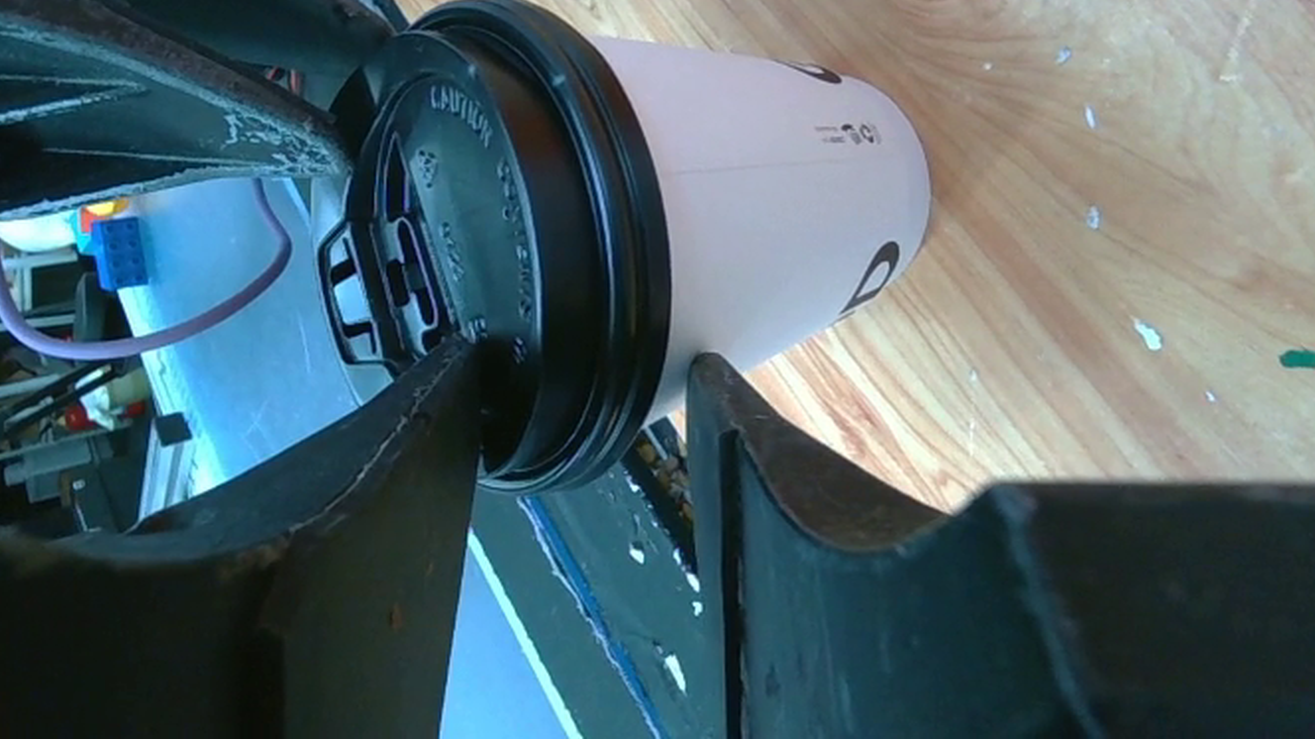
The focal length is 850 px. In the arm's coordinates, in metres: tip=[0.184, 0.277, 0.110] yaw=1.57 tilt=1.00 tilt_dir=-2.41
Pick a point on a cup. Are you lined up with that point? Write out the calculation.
Cup: at (636, 205)
Spot straight below the gripper: (885, 271)
Error right in the image ≈ 0.022 m, after correcting for the viewing angle (in raw pixels, the point is left of the landing spot)
Error up in the image ≈ 0.030 m
Image right, in the arm's axes = (cos(yaw), sin(yaw)) = (cos(1.57), sin(1.57)) = (0.001, 1.000)
Image up, in the arm's axes = (-sin(yaw), cos(yaw)) = (-1.000, 0.001)
Move = error right * image right + error up * image up = 0.022 * (0.001, 1.000) + 0.030 * (-1.000, 0.001) = (-0.030, 0.022) m
New position = tip + move = (0.184, 0.277) + (-0.030, 0.022) = (0.154, 0.299) m
Length of the move = sqrt((-0.030)^2 + 0.022^2) = 0.037 m
Lined up (within 0.02 m)? 0.037 >= 0.02, so no
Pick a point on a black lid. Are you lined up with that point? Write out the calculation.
Black lid: at (507, 234)
Spot straight below the gripper: (885, 271)
Error right in the image ≈ 0.007 m, after correcting for the viewing angle (in raw pixels, the point is left of the landing spot)
Error up in the image ≈ 0.025 m
Image right, in the arm's axes = (cos(yaw), sin(yaw)) = (cos(1.57), sin(1.57)) = (0.001, 1.000)
Image up, in the arm's axes = (-sin(yaw), cos(yaw)) = (-1.000, 0.001)
Move = error right * image right + error up * image up = 0.007 * (0.001, 1.000) + 0.025 * (-1.000, 0.001) = (-0.025, 0.007) m
New position = tip + move = (0.184, 0.277) + (-0.025, 0.007) = (0.159, 0.284) m
Length of the move = sqrt((-0.025)^2 + 0.007^2) = 0.026 m
Lined up (within 0.02 m)? 0.026 >= 0.02, so no
